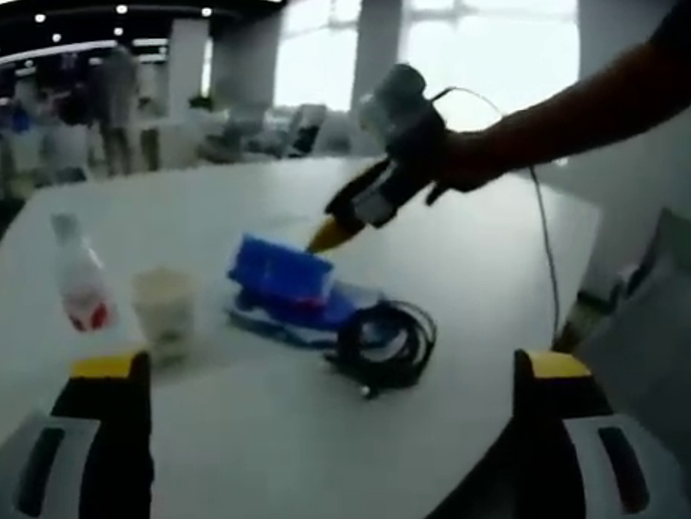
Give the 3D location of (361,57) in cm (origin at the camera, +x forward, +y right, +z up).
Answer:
(289.8, 20.6, 216.4)

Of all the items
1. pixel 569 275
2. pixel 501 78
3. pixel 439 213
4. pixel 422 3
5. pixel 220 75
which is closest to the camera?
pixel 569 275

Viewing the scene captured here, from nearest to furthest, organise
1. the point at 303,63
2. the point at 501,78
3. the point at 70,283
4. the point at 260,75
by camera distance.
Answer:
the point at 70,283, the point at 501,78, the point at 303,63, the point at 260,75

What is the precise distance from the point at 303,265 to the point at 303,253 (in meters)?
0.02

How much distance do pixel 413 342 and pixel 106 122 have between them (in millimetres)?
2768

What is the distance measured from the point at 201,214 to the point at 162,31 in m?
5.96

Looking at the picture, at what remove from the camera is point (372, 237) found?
25.97 inches

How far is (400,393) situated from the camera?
0.30 m

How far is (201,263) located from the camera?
477 mm

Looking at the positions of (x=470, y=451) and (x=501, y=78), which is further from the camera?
(x=501, y=78)

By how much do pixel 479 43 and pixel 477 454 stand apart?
2841 mm

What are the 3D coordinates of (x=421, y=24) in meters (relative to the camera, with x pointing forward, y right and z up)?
(2.319, 0.766, 2.189)

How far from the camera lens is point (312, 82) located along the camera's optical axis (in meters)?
3.59

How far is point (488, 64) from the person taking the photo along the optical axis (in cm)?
204.6

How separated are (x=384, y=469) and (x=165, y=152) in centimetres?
325.7

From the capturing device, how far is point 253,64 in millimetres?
4399

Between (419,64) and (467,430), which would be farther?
(419,64)

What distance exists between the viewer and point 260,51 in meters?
4.19

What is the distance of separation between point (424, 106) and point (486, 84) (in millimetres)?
2524

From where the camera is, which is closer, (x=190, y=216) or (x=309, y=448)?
(x=309, y=448)

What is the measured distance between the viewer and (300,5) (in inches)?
130.45

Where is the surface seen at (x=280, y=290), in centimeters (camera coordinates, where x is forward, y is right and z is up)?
(38.9, -8.1, -4.0)

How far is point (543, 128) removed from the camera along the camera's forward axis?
217 millimetres
